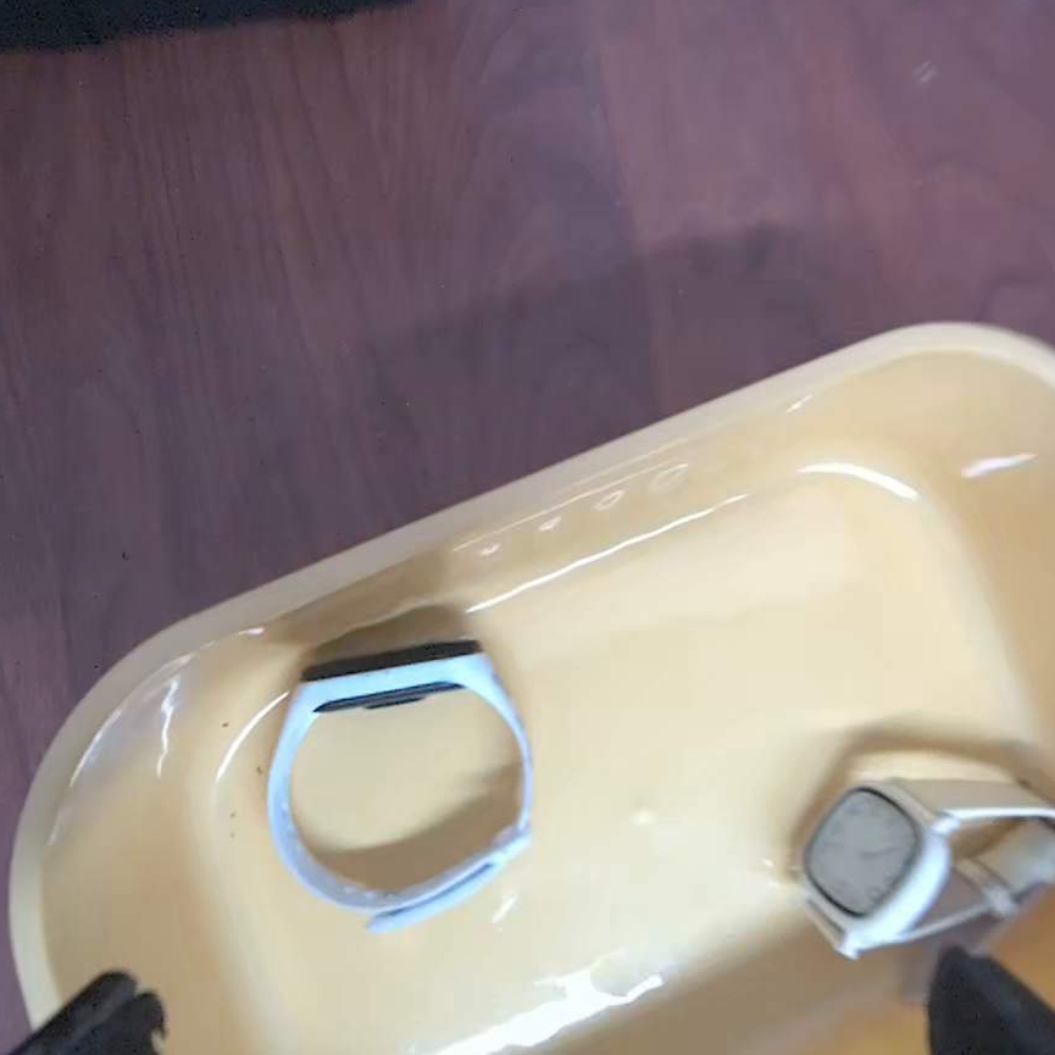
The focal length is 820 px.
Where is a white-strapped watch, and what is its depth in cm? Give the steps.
Pixel: (388, 678)
Edge pixels: (377, 654), (423, 918)
Apparent size = √((423 − 377)² + (918 − 654)²) = 268 px
True size ≈ 6.6 cm
Depth = focal length × true size ÷ apparent size = 820 × 6.6 ÷ 268 = 20.2 cm
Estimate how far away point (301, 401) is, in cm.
22.7
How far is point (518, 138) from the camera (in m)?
0.239
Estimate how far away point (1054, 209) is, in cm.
25.2
